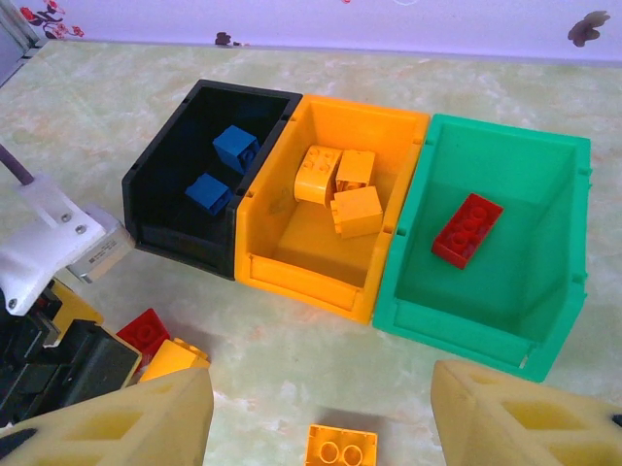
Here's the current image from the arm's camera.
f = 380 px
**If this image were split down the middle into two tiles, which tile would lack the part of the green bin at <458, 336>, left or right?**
Left

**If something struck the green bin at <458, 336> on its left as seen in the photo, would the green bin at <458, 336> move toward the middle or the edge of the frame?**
The edge

